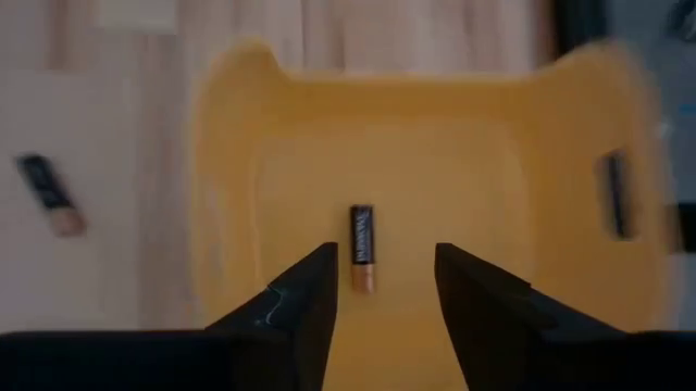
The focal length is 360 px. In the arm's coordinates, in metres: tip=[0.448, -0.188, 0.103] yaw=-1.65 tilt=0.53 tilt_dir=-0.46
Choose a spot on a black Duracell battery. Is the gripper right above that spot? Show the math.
Black Duracell battery: pixel (361, 211)
Spot straight below the gripper: (331, 251)
Gap right in the image: about 0.016 m
Gap up in the image: about 0.023 m
Image right, in the arm's axes = (cos(yaw), sin(yaw)) = (cos(-1.65), sin(-1.65)) = (-0.079, -0.997)
Image up, in the arm's axes = (-sin(yaw), cos(yaw)) = (0.997, -0.079)
Move = gap right * image right + gap up * image up = 0.016 * (-0.079, -0.997) + 0.023 * (0.997, -0.079) = (0.022, -0.018) m
Target = tip + move = (0.448, -0.188) + (0.022, -0.018) = (0.470, -0.206) m
Distance to move = sqrt(0.022^2 + (-0.018)^2) = 0.028 m
Lined up (within 0.02 m)? 0.028 >= 0.02, so no
